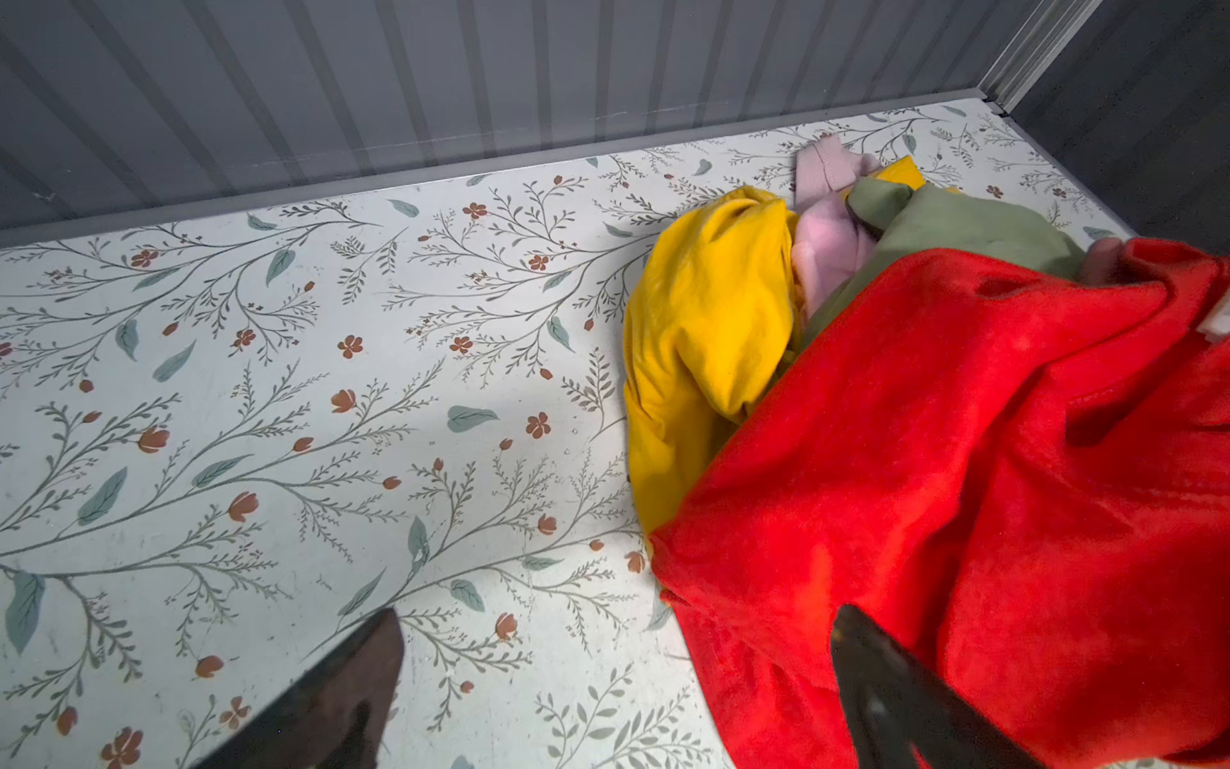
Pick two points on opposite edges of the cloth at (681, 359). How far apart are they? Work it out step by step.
Physical size ≈ 9.4 cm
Opposite edges: (624, 359), (782, 359)
Size in pixels = 782 - 624 = 158 px
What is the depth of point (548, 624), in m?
0.234
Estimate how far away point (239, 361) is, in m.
0.286
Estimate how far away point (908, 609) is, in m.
0.175
